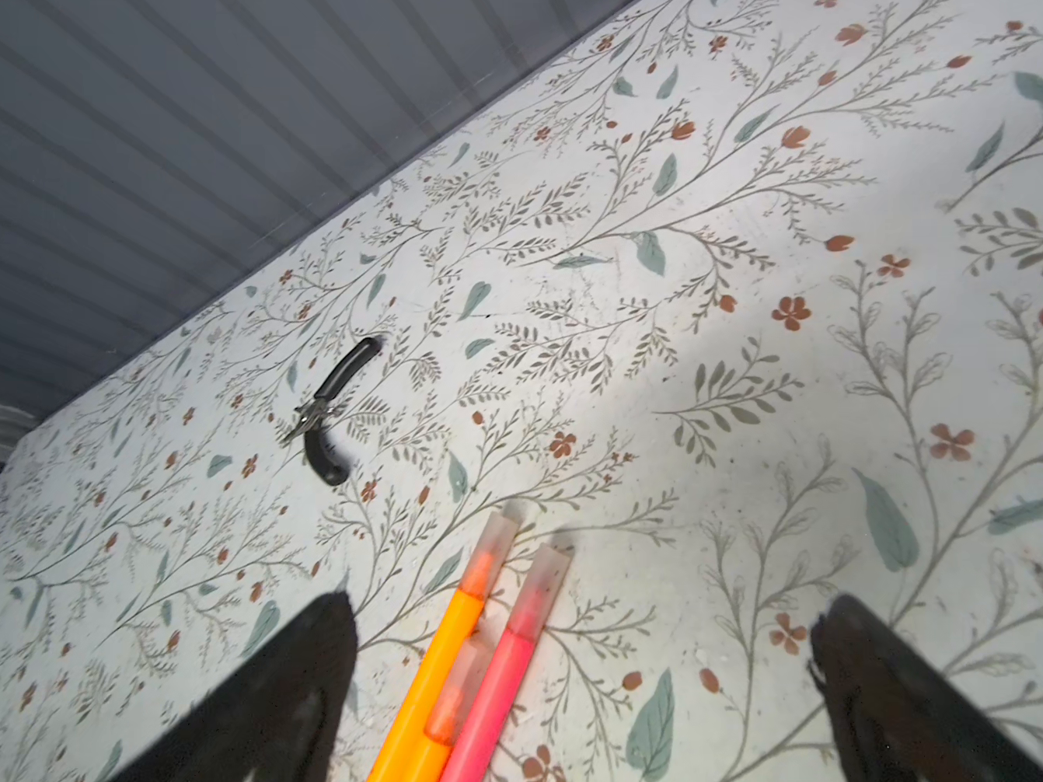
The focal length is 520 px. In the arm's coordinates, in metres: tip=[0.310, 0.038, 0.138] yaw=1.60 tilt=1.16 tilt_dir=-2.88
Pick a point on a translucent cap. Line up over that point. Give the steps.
Translucent cap: at (493, 542)
Going straight down, the gripper lands at: (750, 677)
Gap right in the image ≈ -0.110 m
Gap up in the image ≈ 0.056 m
Image right, in the arm's axes = (cos(yaw), sin(yaw)) = (cos(1.60), sin(1.60)) = (-0.029, 1.000)
Image up, in the arm's axes = (-sin(yaw), cos(yaw)) = (-1.000, -0.029)
Move = gap right · image right + gap up · image up = -0.110 · (-0.029, 1.000) + 0.056 · (-1.000, -0.029) = (-0.053, -0.112) m
Goal = tip + move = (0.310, 0.038) + (-0.053, -0.112) = (0.257, -0.074) m
Distance to move = √((-0.053)² + (-0.112)²) = 0.124 m
Already lined up (within 0.02 m)? 0.124 ≥ 0.02, so no
